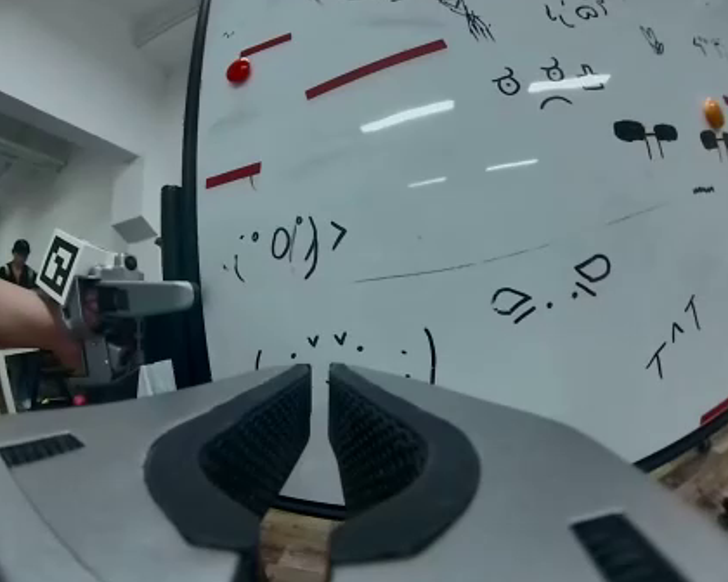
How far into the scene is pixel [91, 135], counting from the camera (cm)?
99.9 centimetres from the camera.
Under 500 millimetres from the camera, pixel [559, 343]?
yes
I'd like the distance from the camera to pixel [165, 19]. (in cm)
Depth: 103.9 centimetres.
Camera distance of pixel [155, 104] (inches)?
Maybe 58.2 inches.
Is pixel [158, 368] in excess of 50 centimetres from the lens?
yes
